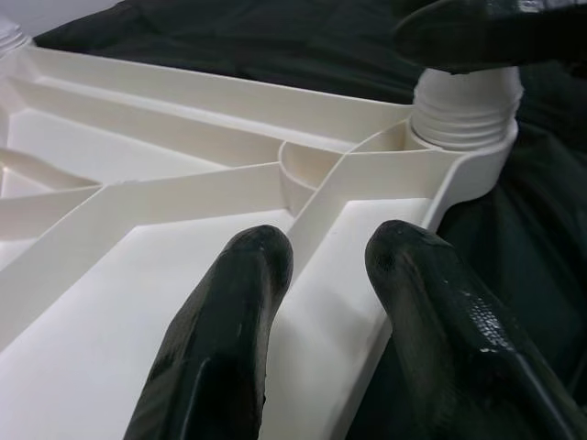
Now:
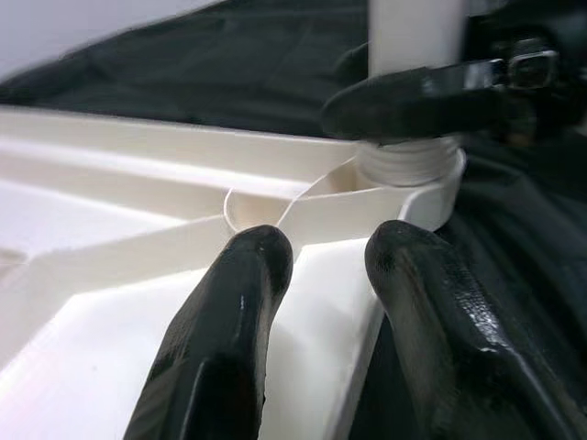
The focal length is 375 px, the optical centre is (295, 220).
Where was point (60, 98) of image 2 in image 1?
[112, 46]
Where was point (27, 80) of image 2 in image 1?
[81, 26]
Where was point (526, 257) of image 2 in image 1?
[564, 231]
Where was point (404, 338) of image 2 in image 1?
on the gripper
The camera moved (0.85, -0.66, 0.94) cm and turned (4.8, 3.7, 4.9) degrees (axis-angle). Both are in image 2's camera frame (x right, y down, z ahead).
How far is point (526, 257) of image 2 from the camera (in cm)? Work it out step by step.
Same point in image 1: (564, 231)
Lens distortion: small
With the camera's turn undone = (564, 231) rotated by (-4.8, -3.7, -4.9) degrees = (531, 240)
Shift in y = 240 − 257 = -17 px
Pixels from centre = 240 − 220 = 20 px
Depth = (focal length × move down − pixels from centre × move ahead) ÷ shift = (375 × (-0.66) − 20 × 0.94) ÷ (-17) = (-247.5 − 18.8) ÷ (-17) = -266.3 ÷ (-17) = 15.7 cm
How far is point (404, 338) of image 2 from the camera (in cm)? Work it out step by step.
Same point in image 1: it moves with the camera, so can't triangulate
Depth by eye ≈ 7.3 cm
